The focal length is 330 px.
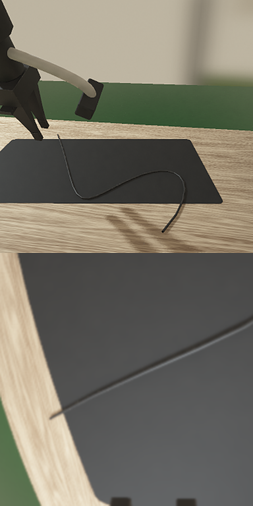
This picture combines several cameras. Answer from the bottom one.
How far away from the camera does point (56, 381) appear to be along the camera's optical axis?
354mm

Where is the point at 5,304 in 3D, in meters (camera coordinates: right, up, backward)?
(-0.141, 0.086, -0.358)

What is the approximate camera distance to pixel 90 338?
0.293 m

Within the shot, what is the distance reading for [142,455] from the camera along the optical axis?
31.9cm

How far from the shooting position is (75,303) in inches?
11.28

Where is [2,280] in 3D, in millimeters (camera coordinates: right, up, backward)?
(-141, 111, -343)

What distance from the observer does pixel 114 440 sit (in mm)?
335

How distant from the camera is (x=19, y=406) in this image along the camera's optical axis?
1.431 ft

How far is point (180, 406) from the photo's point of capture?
0.263m

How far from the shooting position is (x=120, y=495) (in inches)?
14.83

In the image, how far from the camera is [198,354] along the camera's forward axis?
232mm
